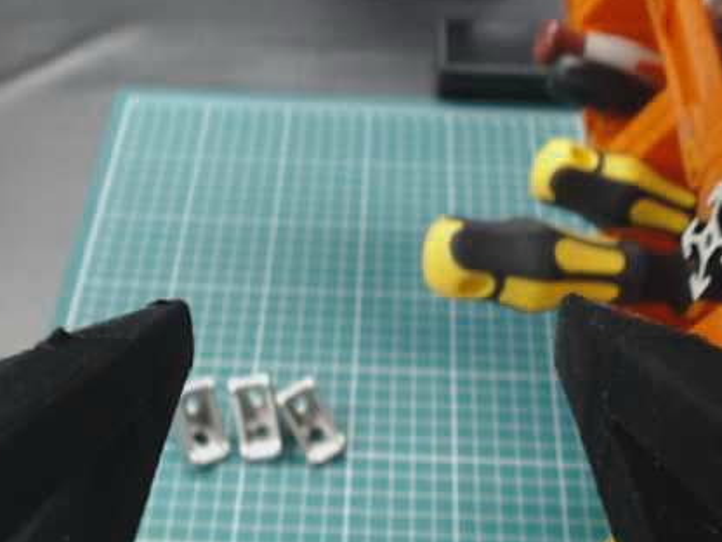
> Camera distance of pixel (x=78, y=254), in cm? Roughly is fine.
Approximately 61 centimetres.
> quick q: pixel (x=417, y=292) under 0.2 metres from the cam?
No.
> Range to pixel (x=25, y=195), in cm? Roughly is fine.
Approximately 63 centimetres.
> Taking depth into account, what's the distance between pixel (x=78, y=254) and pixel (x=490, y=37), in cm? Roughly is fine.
Approximately 29 centimetres.
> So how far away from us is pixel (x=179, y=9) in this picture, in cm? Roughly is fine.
Approximately 75 centimetres.
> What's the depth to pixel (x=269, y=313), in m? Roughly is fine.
Approximately 0.58 metres.
